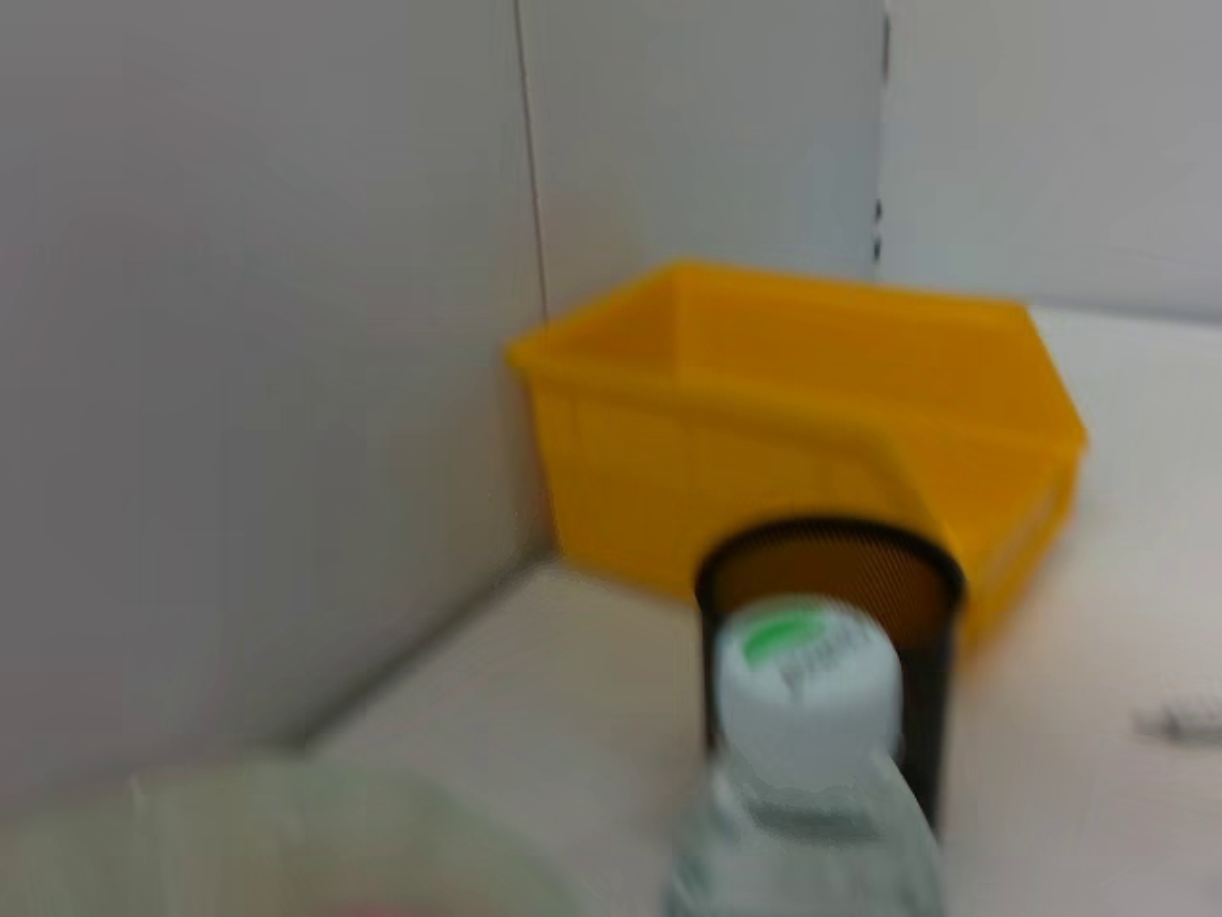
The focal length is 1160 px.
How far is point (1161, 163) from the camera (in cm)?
75.7
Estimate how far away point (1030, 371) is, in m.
0.51
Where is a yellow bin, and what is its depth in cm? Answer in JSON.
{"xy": [711, 400], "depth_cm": 46.2}
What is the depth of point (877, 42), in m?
0.80
